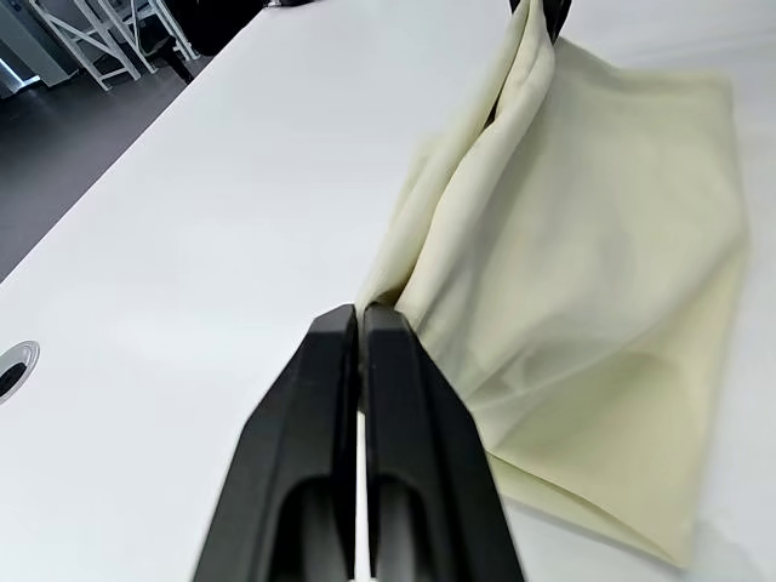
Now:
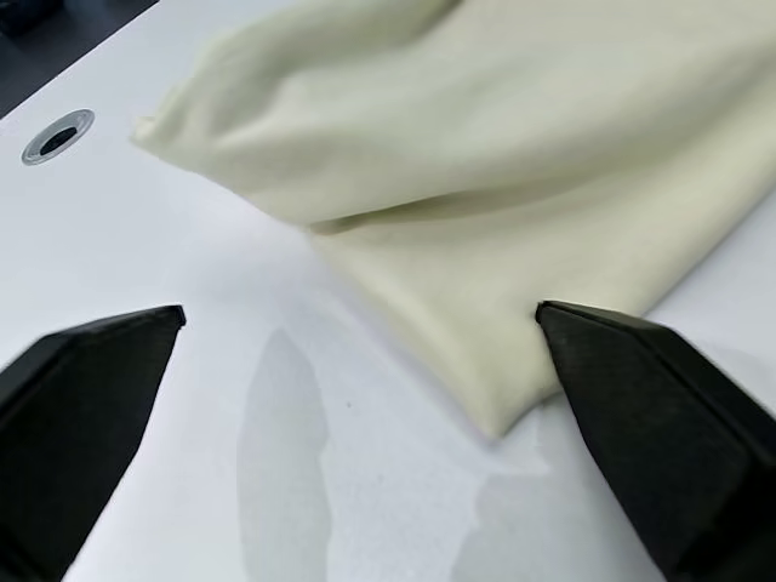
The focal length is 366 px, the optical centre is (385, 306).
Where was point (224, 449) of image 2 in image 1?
out of view
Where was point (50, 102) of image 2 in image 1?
out of view
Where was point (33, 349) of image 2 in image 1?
on the gripper
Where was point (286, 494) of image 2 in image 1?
out of view
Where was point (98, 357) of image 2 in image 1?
on the gripper
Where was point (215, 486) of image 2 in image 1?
out of view
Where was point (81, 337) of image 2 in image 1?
on the gripper
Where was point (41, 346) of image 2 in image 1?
on the gripper
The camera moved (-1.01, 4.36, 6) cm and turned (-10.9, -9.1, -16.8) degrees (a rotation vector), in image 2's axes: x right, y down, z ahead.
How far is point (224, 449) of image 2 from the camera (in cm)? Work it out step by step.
Match in image 1: out of view, so can't triangulate
Depth ≈ 11.8 cm
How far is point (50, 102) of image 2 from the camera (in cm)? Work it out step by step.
Match in image 1: out of view, so can't triangulate
Depth ≈ 30.5 cm
